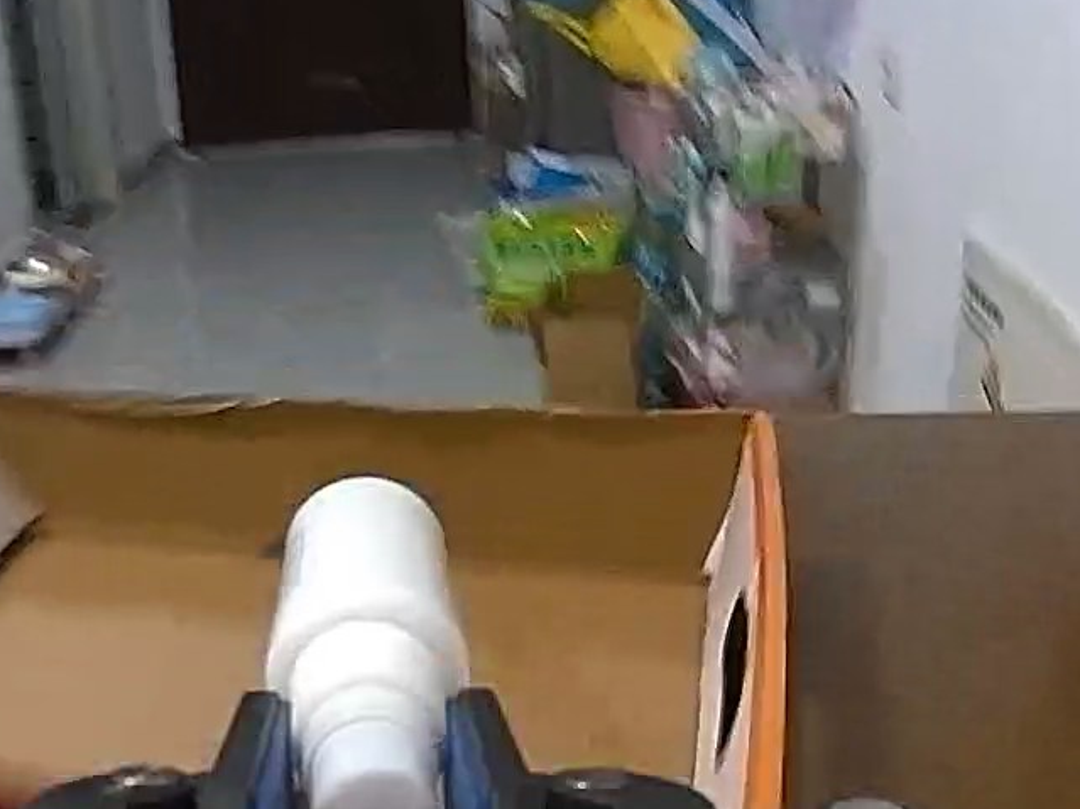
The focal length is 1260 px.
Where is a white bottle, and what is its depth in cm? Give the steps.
Position in the image: (367, 644)
Edges: (267, 677), (465, 677)
Size in the image = 465 - 267 = 198 px
True size ≈ 2.5 cm
Distance = focal length · true size / size in the image = 1260 · 2.5 / 198 = 15.9 cm
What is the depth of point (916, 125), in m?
1.579
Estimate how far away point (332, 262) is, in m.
3.418
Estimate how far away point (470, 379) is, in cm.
260.5
